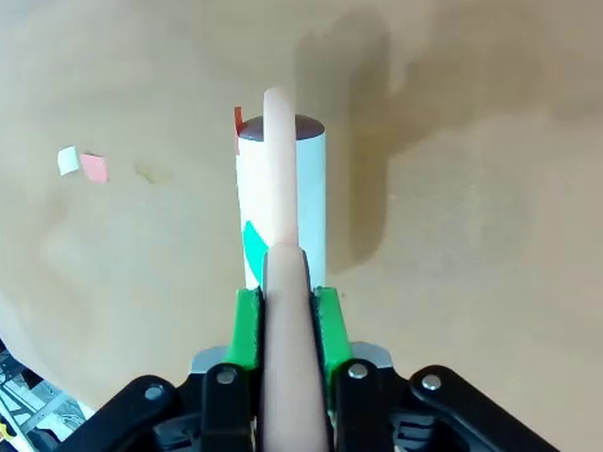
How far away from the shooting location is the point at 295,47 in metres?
0.240

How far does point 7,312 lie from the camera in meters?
0.656

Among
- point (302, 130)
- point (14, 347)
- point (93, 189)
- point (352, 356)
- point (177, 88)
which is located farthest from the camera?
point (14, 347)

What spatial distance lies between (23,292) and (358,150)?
55.0 centimetres

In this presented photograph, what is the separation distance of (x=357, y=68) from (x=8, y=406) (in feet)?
6.810

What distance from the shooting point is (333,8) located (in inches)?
8.67

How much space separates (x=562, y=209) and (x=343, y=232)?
0.405 ft

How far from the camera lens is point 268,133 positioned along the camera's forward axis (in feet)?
0.557

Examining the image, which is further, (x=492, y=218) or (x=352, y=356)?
(x=492, y=218)

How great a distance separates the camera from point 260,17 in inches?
9.52

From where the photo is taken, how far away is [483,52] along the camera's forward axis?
0.635 ft

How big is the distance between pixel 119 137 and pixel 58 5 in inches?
5.10

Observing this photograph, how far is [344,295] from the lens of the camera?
11.39 inches

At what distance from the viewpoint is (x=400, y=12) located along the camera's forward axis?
20.5 cm

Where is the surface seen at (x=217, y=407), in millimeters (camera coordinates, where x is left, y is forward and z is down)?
(19, 101, 42)

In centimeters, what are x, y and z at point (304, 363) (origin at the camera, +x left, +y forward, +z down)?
(-0.1, 12.3, 3.7)

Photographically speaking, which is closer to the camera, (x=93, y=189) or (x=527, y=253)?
(x=527, y=253)

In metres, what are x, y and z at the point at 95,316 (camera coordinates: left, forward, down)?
(0.225, 0.474, 0.100)

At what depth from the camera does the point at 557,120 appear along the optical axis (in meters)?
0.189

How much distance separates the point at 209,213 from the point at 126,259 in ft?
0.410

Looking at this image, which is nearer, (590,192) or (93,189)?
(590,192)

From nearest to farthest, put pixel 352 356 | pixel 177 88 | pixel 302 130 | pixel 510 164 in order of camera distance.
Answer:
pixel 352 356 < pixel 302 130 < pixel 510 164 < pixel 177 88

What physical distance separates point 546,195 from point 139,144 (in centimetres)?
27.4
